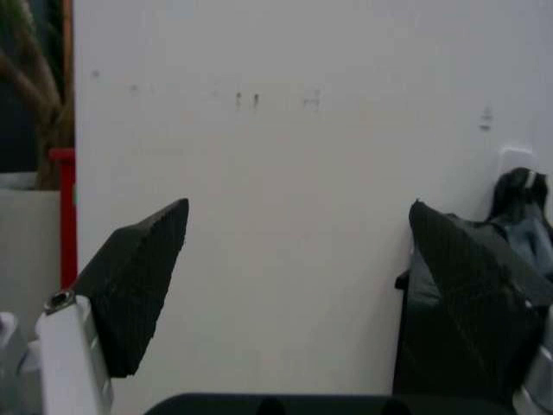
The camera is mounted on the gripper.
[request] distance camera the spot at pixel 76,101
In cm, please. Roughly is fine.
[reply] 49 centimeters
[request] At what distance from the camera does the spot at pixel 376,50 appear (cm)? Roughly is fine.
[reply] 44 centimeters
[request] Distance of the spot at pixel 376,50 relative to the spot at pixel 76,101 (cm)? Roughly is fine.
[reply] 52 centimeters
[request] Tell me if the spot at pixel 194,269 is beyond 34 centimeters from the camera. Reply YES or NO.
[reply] YES
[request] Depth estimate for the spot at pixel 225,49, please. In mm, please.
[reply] 462 millimeters
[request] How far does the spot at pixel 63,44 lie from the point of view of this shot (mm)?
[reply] 825 millimeters
